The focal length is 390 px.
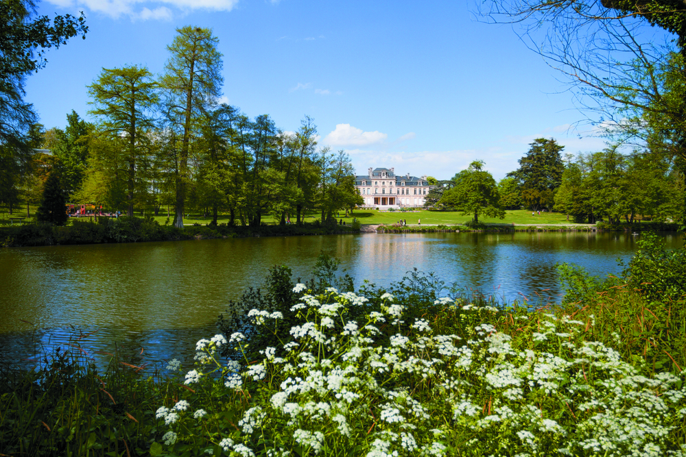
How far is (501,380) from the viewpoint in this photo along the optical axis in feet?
8.50

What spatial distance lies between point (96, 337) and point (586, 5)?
26.9 ft

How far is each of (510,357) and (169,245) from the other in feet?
77.5

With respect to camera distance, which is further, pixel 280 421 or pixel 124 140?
pixel 124 140

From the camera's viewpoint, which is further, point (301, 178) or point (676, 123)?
point (301, 178)

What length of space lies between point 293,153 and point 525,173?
56.9 meters

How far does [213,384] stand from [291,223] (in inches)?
1434

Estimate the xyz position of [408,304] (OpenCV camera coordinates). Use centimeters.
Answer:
(98, 114, 590)

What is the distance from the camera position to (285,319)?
16.4 feet

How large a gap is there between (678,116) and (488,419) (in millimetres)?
4413

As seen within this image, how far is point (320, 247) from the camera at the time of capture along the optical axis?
24.2m

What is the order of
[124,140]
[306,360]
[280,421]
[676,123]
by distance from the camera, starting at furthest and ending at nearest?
[124,140], [676,123], [306,360], [280,421]

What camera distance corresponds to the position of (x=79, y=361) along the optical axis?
506 centimetres

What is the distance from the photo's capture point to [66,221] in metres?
30.6

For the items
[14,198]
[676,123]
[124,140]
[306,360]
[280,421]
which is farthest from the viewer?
[124,140]

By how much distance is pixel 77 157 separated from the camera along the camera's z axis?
1773 inches

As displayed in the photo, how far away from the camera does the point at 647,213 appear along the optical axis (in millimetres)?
26328

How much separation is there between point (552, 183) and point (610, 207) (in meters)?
27.4

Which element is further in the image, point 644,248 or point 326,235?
point 326,235

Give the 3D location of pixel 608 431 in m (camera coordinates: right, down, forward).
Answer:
(1.49, 1.14, 2.21)

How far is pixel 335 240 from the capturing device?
31641 mm

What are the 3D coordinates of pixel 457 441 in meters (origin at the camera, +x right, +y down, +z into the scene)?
(0.63, 1.18, 2.18)

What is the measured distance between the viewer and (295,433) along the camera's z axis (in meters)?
2.07
